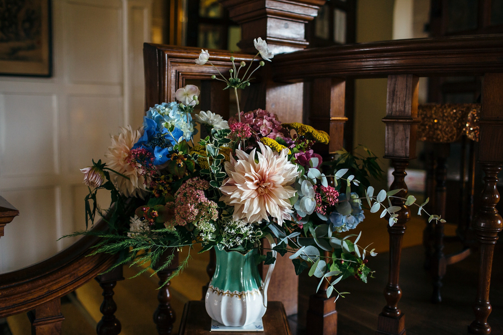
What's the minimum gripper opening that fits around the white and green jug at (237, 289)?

0.18 meters

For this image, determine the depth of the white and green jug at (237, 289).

1.59 meters

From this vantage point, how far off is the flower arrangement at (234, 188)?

1.43 meters

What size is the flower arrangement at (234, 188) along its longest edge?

0.81 meters

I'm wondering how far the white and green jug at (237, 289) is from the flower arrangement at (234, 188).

0.30 meters

